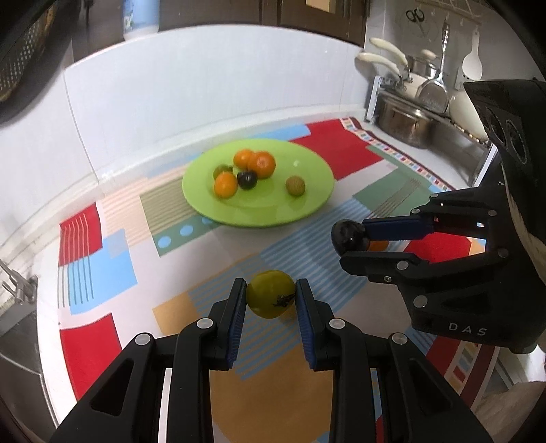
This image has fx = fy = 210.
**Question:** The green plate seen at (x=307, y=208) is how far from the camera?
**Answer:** Roughly 0.246m

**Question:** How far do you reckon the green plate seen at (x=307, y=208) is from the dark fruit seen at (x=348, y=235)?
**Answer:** Roughly 0.113m

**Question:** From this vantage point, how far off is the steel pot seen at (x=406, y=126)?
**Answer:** Roughly 0.437m

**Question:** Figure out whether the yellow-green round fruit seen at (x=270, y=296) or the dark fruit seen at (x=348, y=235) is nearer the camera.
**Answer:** The yellow-green round fruit

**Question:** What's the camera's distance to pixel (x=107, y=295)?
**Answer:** Roughly 0.173m

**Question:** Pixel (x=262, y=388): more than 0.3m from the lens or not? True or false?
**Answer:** False

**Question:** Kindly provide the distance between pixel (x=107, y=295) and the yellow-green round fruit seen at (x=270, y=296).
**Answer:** Roughly 0.197m

